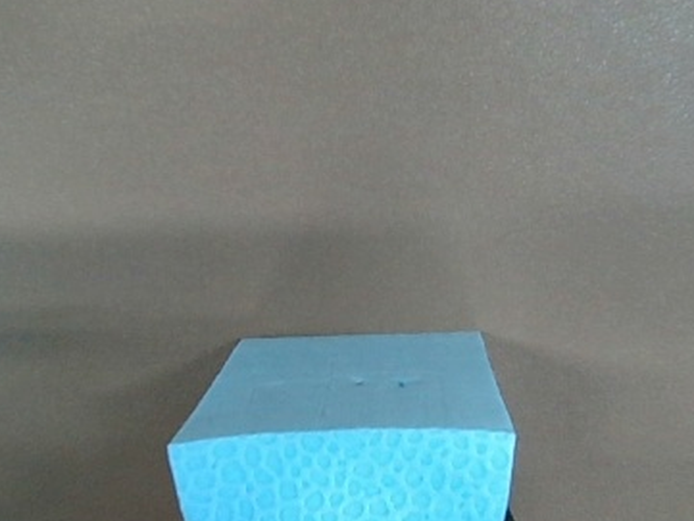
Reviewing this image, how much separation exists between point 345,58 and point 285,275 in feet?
0.17

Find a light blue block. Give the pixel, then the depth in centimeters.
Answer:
(343, 433), 12.5 centimeters

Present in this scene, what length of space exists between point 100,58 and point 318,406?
100 millimetres

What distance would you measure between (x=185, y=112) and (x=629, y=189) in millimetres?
106

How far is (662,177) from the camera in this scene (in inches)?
6.69

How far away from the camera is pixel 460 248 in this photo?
177mm

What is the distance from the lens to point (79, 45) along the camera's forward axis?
17.9 centimetres

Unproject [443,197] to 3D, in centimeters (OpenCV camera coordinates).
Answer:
(2.3, -1.5, 17.5)

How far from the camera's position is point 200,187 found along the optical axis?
0.593 ft

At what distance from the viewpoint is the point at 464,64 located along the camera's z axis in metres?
0.17

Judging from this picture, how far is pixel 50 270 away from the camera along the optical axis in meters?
0.19

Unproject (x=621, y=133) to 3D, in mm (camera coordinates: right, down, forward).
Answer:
(64, -30, 169)

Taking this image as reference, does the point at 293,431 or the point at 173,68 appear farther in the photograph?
the point at 173,68

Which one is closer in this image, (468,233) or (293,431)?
(293,431)

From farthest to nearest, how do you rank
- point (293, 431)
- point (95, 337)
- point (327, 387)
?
point (95, 337), point (327, 387), point (293, 431)

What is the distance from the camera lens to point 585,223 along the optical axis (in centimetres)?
17.3

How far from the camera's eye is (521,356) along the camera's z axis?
0.18 m

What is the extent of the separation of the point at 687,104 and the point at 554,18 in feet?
0.12
